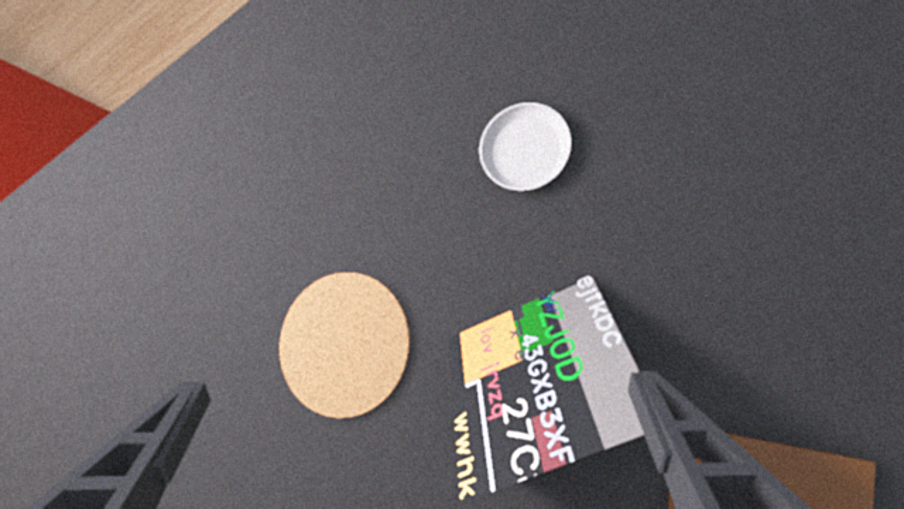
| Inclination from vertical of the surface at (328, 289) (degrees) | 90 degrees |
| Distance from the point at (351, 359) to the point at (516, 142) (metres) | 0.190 meters |
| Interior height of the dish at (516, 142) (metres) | 0.007 meters |
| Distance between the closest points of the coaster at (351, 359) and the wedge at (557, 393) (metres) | 0.027 meters |
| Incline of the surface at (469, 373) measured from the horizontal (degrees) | 44 degrees |
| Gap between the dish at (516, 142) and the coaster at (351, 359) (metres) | 0.106 meters |
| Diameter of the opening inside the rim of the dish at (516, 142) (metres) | 0.059 meters |
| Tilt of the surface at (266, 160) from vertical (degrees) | 90 degrees |
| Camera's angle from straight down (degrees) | 20 degrees |
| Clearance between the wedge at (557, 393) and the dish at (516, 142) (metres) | 0.066 meters |
